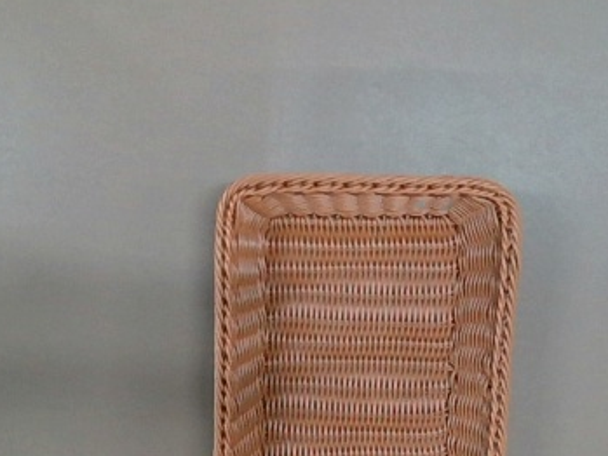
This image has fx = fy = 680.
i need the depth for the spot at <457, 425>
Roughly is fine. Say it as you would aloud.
Fifty-nine centimetres
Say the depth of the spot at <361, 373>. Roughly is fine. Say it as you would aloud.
Sixty-one centimetres
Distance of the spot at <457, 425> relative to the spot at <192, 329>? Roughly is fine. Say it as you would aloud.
Twenty-six centimetres
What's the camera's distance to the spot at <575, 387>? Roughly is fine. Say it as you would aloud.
Sixty centimetres
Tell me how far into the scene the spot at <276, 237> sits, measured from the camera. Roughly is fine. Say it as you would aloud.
Sixty-one centimetres
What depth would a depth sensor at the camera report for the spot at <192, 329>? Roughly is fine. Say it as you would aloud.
Sixty-two centimetres
